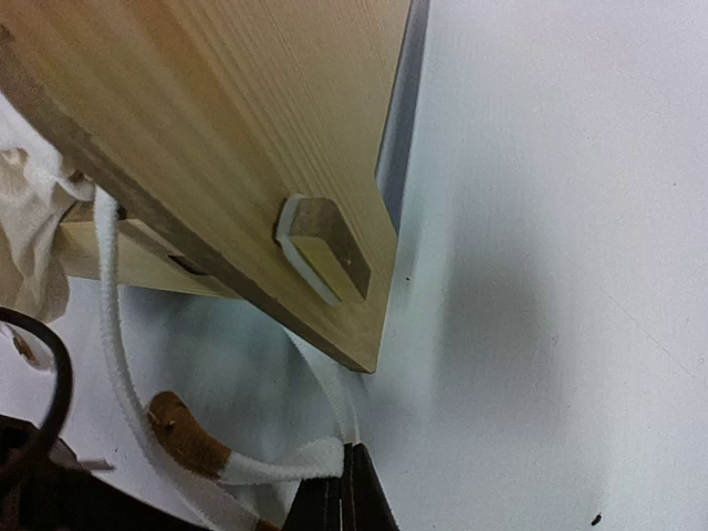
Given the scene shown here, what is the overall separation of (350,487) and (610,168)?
0.602 feet

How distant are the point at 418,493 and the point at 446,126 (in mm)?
180

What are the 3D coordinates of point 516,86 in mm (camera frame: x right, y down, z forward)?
(102, -108, 196)

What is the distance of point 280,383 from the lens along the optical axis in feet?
0.521

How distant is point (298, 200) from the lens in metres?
0.077

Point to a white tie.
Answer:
(281,465)

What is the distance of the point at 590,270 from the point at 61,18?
0.586 feet

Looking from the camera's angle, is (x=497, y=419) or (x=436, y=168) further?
(x=436, y=168)

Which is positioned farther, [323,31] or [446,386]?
[446,386]

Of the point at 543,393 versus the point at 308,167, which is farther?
the point at 543,393

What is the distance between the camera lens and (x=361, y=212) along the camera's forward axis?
4.83 inches

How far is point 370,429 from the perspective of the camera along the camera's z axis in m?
0.140

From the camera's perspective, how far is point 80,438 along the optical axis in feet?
0.578

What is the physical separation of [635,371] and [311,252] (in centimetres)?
13.4

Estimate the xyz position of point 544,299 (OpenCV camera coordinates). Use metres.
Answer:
(0.081, 0.014, 0.141)

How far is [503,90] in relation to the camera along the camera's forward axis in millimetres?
197

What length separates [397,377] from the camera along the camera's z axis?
0.478ft

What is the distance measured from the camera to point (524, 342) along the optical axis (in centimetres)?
13.6
